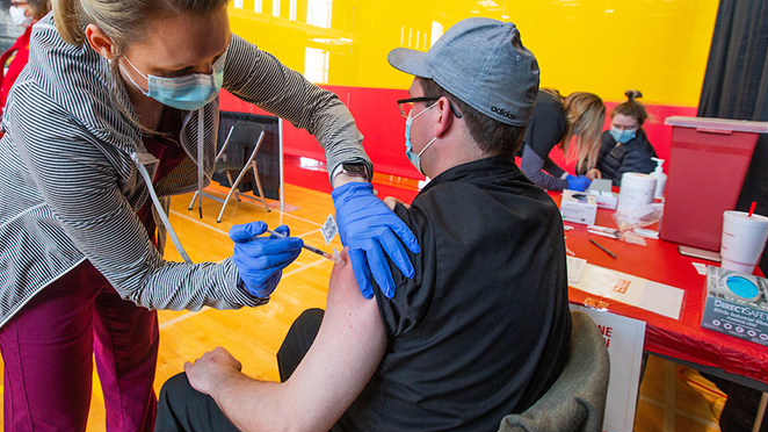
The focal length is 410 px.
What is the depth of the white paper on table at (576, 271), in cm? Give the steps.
Edge pixels: (571, 255), (571, 284)
Real size: about 9.5 cm
Apparent size = 284 - 255 = 29 px
Distance from the camera = focal length * real size / apparent size = 410 * 9.5 / 29 = 134.3 cm
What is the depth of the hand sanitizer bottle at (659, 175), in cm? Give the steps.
Edge pixels: (655, 157), (662, 199)
Real size: about 25.3 cm
Apparent size = sqrt((662 - 655)^2 + (199 - 157)^2) = 43 px
Distance from the camera = focal length * real size / apparent size = 410 * 25.3 / 43 = 241.2 cm
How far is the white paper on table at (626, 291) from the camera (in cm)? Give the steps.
Edge pixels: (569, 278), (680, 310)
Real size: about 35.0 cm
Apparent size = sqrt((680 - 569)^2 + (310 - 278)^2) = 116 px
Distance from the camera = focal length * real size / apparent size = 410 * 35.0 / 116 = 123.7 cm
